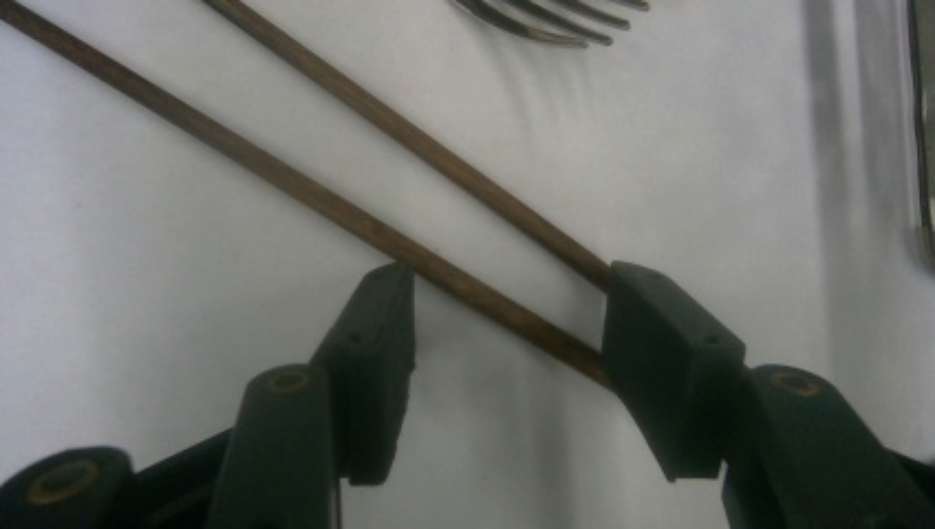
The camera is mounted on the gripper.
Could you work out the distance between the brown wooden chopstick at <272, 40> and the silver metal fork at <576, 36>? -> 70 mm or so.
